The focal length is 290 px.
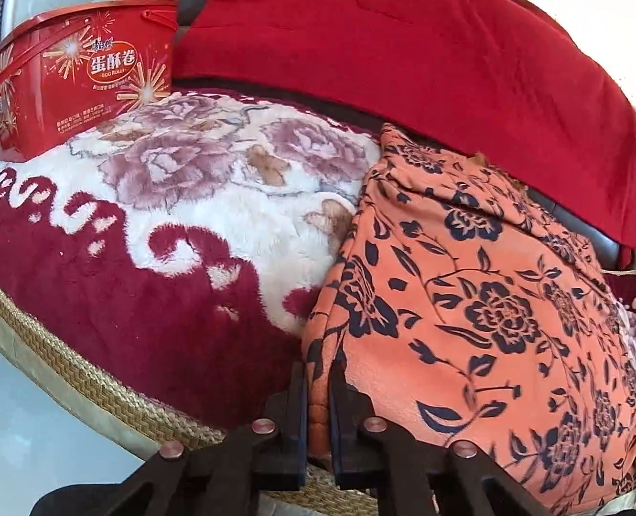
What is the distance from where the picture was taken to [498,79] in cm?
43.4

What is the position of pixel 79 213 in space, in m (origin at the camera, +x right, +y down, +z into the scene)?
(-0.189, -0.042, 0.175)

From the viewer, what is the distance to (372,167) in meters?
0.319

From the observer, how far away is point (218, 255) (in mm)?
186

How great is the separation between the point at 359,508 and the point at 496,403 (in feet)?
0.404

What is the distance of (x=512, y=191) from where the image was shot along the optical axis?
36.1 cm

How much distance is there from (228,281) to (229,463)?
0.131 m

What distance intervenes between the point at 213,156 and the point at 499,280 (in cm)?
29.2

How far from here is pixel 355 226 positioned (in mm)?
239

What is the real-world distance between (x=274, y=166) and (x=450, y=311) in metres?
0.202

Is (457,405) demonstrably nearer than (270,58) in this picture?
Yes

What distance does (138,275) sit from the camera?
0.160 m

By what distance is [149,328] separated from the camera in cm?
14.6

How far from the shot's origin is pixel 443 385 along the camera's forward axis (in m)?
0.160

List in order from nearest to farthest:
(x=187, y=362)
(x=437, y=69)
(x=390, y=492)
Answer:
(x=390, y=492) → (x=187, y=362) → (x=437, y=69)

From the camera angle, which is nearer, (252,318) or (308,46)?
(252,318)

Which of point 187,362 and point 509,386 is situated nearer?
point 187,362

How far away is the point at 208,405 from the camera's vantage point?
13.5cm

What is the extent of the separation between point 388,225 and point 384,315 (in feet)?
0.339

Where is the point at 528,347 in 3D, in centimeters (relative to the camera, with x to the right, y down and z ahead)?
(17.8, 6.9, 19.2)

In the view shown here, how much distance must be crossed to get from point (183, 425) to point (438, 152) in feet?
1.603

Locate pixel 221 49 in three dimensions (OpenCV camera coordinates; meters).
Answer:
(-0.186, -0.424, 0.452)

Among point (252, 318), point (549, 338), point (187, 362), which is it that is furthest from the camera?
point (549, 338)
